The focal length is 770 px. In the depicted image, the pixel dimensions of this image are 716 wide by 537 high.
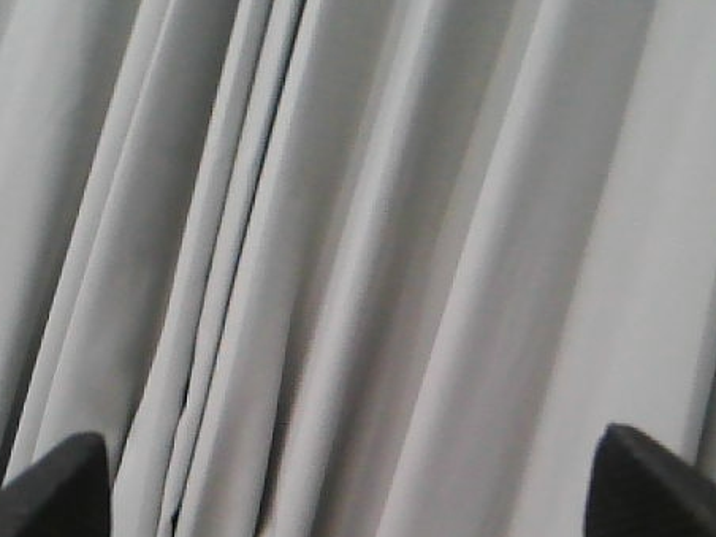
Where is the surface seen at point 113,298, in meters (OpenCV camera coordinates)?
(-0.232, 0.029, 0.738)

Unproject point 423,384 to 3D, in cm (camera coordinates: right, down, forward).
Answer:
(5.6, 9.8, 65.8)

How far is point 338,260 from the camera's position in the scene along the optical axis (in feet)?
2.308

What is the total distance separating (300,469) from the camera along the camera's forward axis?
0.678 metres

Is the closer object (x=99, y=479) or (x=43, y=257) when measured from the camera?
(x=99, y=479)

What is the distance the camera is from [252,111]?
0.717m

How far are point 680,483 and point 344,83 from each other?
0.657 metres

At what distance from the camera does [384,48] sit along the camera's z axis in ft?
2.390

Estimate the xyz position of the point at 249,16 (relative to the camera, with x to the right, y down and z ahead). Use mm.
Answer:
(-100, -232, 719)

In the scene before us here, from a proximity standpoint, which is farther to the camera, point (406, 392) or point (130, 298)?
point (130, 298)

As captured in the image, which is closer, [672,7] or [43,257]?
[672,7]

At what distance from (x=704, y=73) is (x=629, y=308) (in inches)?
7.97

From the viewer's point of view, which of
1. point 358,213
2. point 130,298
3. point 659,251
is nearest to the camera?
point 659,251

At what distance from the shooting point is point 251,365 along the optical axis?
27.46 inches

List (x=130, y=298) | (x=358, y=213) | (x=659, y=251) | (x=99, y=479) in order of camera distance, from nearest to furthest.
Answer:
(x=99, y=479) < (x=659, y=251) < (x=358, y=213) < (x=130, y=298)

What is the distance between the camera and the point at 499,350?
666mm

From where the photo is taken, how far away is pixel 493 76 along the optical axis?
70.0cm

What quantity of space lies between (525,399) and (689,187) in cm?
22.3

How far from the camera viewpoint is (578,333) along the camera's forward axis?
67.4cm

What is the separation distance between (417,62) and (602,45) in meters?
0.160

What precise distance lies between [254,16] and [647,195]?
1.267 feet

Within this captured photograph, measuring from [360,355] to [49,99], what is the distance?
399 millimetres

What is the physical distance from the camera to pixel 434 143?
69.7 cm
